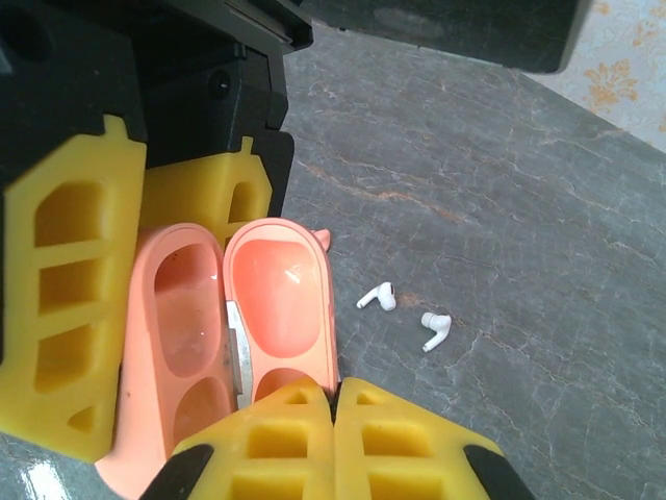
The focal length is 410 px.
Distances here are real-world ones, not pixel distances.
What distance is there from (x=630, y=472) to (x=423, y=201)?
0.259 metres

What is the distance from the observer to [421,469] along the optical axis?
0.057 metres

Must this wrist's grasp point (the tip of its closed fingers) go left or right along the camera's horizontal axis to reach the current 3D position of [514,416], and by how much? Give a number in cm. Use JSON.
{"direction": "right", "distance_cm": 12.7}

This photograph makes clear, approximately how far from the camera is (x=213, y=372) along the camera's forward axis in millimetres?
86

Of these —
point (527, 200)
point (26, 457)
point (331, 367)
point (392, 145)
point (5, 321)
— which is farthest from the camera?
point (392, 145)

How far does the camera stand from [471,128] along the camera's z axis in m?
0.456

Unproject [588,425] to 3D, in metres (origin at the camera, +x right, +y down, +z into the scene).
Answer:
(0.179, 0.127, 0.287)

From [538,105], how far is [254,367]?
20.01 inches

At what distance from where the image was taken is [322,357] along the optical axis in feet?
0.270

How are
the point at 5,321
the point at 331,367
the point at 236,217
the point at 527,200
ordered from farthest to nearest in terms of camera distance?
the point at 527,200 > the point at 236,217 > the point at 331,367 > the point at 5,321

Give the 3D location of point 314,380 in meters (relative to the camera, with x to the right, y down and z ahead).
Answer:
(-0.005, 0.028, 0.085)

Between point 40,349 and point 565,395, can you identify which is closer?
point 40,349

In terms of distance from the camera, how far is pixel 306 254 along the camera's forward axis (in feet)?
0.264

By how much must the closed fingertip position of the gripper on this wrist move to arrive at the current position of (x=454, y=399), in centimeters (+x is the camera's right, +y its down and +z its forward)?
(8.5, 7.6, 20.2)

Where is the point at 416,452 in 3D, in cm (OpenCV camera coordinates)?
(1.4, 3.6, 7.0)

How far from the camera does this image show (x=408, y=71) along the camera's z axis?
513 millimetres

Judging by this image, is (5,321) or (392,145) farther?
(392,145)

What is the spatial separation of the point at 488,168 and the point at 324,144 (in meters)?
0.175

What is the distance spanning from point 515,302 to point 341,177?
7.86 inches

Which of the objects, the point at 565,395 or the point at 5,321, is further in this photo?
the point at 565,395

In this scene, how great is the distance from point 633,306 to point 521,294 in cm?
9.3

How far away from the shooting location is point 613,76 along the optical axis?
440 mm

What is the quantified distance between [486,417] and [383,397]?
0.816 ft

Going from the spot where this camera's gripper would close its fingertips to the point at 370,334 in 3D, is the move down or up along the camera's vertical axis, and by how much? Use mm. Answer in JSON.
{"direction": "down", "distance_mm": 34}

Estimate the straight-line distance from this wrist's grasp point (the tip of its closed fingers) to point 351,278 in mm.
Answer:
256

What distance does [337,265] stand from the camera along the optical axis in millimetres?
356

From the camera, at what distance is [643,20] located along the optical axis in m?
0.396
